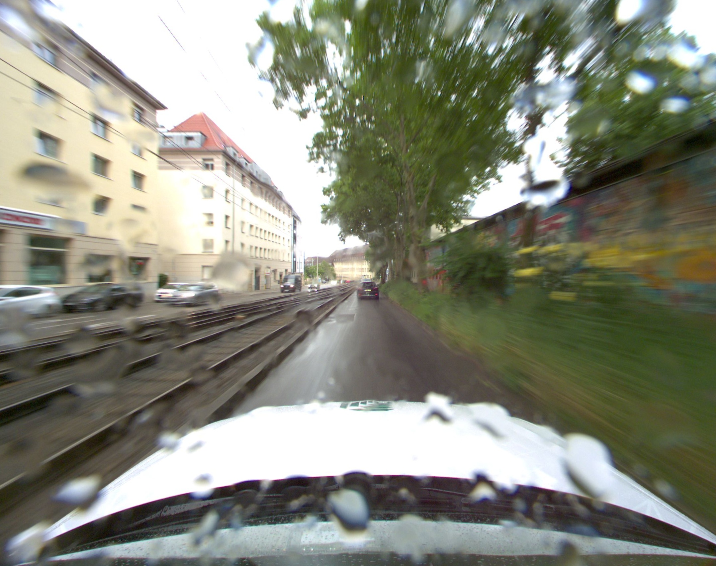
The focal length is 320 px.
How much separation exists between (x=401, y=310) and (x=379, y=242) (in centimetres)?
3286

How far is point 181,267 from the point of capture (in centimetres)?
3629

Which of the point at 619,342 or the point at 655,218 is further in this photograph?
the point at 655,218

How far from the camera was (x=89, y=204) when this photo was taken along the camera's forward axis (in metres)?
22.4

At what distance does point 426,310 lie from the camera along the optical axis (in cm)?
1073

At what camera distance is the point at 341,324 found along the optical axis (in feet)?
35.2

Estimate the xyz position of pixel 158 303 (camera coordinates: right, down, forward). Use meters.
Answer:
(-14.50, 1.46, 23.60)

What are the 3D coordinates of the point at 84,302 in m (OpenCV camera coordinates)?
(-13.96, 0.97, 16.63)

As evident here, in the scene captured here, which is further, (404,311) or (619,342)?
(404,311)

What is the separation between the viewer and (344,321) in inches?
457

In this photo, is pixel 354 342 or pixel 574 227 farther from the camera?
pixel 574 227

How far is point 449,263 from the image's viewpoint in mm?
9449

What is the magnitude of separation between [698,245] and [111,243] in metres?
31.1

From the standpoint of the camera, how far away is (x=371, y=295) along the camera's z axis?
81.7ft

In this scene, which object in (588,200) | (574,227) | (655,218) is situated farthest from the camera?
(574,227)

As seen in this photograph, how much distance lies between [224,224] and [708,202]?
125 feet

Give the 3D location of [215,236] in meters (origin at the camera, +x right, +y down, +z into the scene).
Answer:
(-15.71, -5.03, 35.58)

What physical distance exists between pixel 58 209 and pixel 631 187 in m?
28.4

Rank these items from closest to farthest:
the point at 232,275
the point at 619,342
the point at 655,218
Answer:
the point at 619,342 → the point at 655,218 → the point at 232,275

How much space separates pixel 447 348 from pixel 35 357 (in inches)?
300

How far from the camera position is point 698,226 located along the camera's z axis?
20.6 ft

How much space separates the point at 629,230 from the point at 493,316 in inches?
207

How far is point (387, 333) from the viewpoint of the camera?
870 cm
